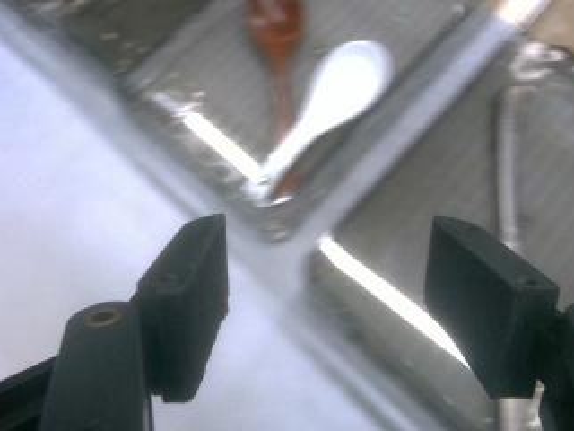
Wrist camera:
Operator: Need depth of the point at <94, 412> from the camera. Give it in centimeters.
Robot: About 4.8 cm.
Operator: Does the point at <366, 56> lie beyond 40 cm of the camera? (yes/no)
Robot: No.
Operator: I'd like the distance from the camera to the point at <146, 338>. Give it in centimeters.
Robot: About 6.9 cm.
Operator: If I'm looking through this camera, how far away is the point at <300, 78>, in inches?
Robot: About 10.8 in.
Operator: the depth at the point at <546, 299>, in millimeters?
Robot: About 67 mm.
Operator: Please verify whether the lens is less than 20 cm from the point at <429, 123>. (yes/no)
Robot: No.
